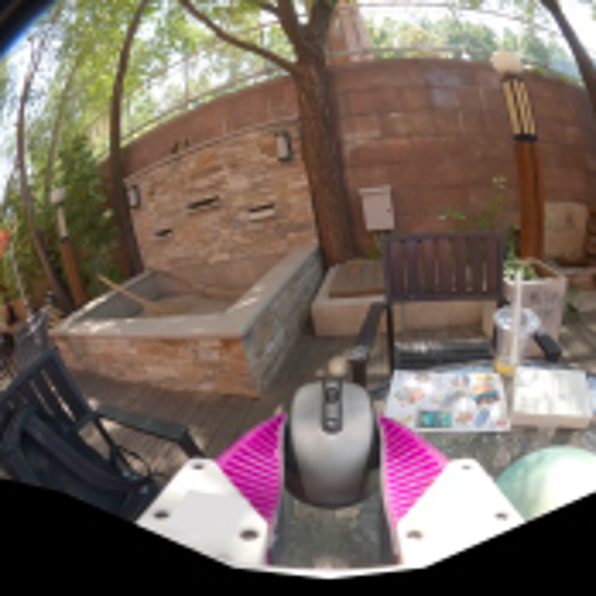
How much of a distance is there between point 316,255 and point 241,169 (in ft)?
4.224

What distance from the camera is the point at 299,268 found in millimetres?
2497

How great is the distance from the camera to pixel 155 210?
3.590 meters

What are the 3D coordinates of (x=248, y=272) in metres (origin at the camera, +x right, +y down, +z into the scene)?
(-0.587, -0.303, 3.488)

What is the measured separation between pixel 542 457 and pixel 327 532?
31.3 centimetres

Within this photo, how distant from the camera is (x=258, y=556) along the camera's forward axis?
0.222 feet

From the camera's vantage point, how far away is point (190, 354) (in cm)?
173.4

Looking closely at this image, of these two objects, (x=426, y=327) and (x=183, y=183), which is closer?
(x=426, y=327)

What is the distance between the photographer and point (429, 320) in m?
2.090

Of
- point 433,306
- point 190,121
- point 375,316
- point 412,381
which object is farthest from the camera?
point 190,121

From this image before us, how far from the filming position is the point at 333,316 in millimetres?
2169

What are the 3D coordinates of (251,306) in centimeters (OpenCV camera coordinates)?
(-28.6, 5.1, 183.1)

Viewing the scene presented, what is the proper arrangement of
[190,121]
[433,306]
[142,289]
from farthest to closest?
[142,289] → [190,121] → [433,306]

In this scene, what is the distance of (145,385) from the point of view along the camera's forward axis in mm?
2047

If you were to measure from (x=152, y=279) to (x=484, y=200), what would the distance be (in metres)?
4.333

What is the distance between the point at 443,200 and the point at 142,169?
12.509 ft

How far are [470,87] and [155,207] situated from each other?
4.106 metres

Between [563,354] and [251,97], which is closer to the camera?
[563,354]

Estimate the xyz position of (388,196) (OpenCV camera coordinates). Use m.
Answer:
(0.906, -1.043, 2.847)

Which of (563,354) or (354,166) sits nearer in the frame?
(563,354)

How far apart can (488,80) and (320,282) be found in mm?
3026

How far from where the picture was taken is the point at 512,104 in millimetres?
1312

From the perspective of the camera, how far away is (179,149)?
3406mm
